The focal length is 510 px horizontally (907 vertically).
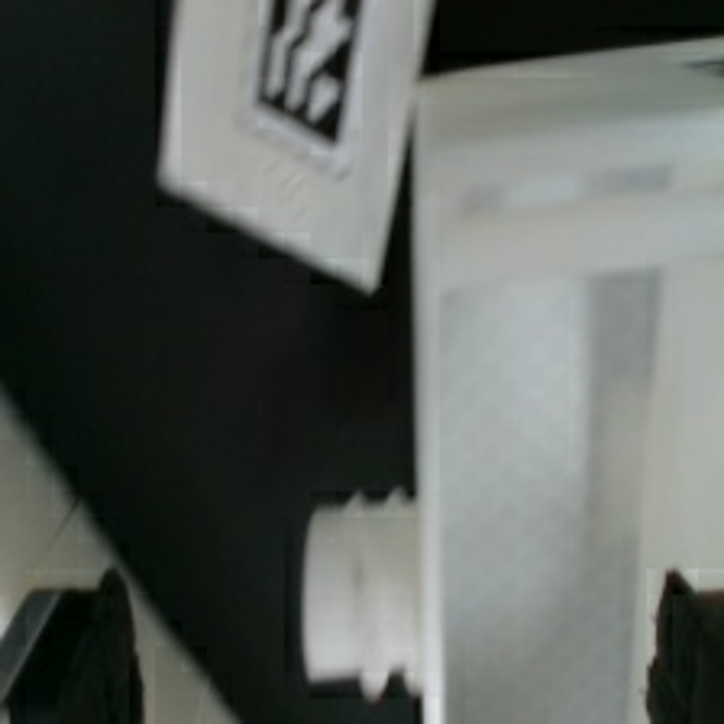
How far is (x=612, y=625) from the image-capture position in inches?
5.92

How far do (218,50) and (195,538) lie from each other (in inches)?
3.19

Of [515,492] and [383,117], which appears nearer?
[383,117]

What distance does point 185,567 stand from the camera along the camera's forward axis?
155 millimetres

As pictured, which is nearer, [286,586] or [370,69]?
[370,69]

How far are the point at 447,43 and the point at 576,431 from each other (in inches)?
2.68

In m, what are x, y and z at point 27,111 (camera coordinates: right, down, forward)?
(-0.087, -0.035, 0.130)

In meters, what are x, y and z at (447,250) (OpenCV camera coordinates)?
(0.013, -0.009, 0.081)

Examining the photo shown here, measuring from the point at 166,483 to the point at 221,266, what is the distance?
0.04m

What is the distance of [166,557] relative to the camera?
15.4 cm

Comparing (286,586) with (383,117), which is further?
(286,586)

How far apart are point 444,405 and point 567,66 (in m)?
0.06

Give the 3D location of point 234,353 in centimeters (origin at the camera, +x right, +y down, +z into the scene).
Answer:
(-3.7, 0.0, 14.1)

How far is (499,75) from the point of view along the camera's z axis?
0.398 feet

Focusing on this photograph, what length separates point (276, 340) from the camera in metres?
0.14

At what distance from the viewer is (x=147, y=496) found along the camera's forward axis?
151mm

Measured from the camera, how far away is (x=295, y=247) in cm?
12.4

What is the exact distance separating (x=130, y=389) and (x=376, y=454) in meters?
0.07

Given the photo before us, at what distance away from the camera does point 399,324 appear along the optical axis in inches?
5.40

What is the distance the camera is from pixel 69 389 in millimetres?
145

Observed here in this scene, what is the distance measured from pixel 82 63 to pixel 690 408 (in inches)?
6.51
